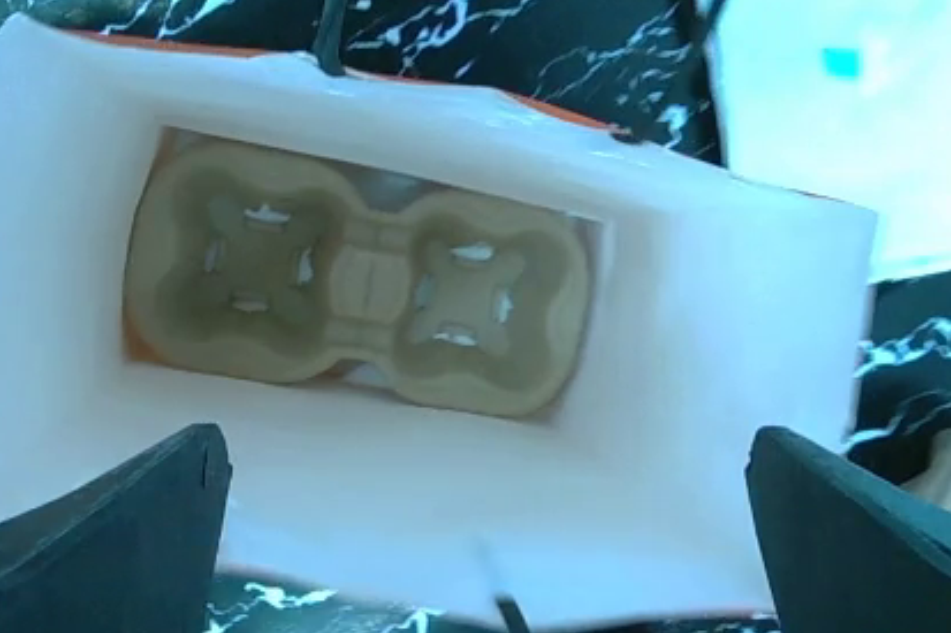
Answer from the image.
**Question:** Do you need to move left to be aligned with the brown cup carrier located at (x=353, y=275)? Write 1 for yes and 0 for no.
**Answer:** 1

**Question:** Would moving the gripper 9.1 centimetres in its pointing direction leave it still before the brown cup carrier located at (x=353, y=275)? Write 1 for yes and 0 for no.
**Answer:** 1

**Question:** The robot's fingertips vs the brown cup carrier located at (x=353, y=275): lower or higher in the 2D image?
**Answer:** lower

